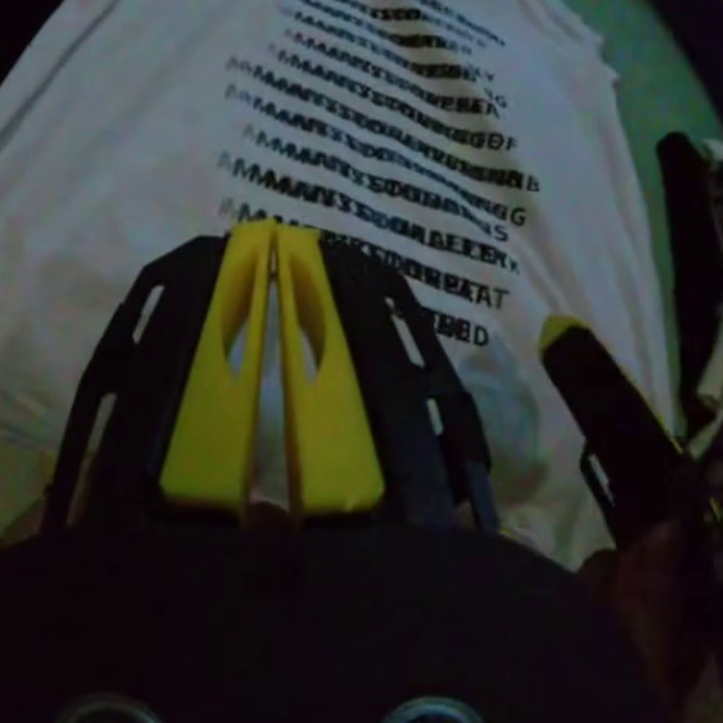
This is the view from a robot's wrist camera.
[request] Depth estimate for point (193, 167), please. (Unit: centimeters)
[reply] The depth is 28.0 cm.
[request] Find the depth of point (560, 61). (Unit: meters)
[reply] Maybe 0.538 m.
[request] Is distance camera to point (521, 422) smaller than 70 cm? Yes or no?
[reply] yes
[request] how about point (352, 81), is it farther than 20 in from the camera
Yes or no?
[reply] no
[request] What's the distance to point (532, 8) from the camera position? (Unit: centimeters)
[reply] About 55.6 cm from the camera.
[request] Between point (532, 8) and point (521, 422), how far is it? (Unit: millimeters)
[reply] Straight line: 687 mm.
